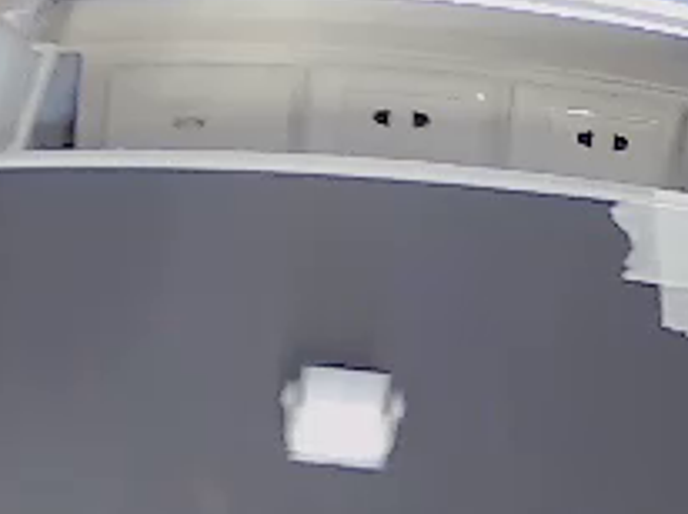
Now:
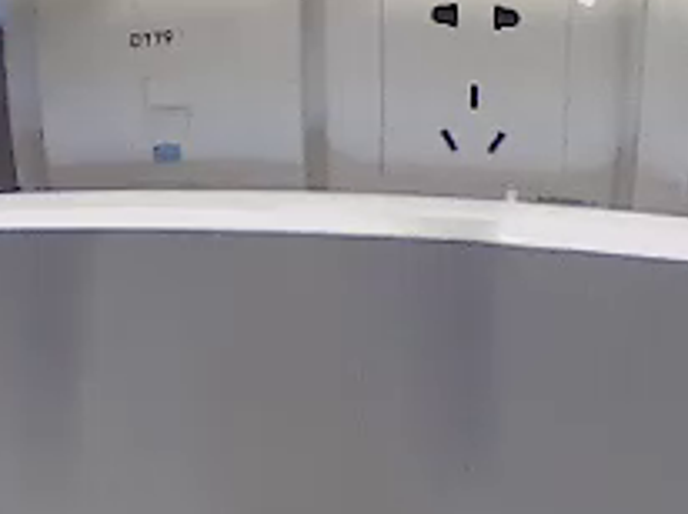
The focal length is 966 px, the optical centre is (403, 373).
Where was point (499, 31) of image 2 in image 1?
[415, 128]
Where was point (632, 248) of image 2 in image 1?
[496, 183]
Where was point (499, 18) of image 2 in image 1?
[416, 120]
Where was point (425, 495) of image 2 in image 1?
[392, 291]
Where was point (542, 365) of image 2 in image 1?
[451, 234]
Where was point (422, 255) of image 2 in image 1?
[389, 184]
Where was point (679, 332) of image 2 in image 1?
[522, 221]
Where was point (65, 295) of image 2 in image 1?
[195, 198]
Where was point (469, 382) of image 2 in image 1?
[414, 240]
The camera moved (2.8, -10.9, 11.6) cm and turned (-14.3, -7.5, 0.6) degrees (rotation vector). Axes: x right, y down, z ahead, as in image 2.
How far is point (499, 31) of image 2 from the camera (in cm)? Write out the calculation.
In image 1: (415, 128)
Lens distortion: too large to triangulate
Estimated depth ≈ 24.8 cm
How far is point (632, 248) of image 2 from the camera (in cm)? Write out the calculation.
In image 1: (496, 183)
Lens distortion: too large to triangulate
Estimated depth ≈ 14.5 cm
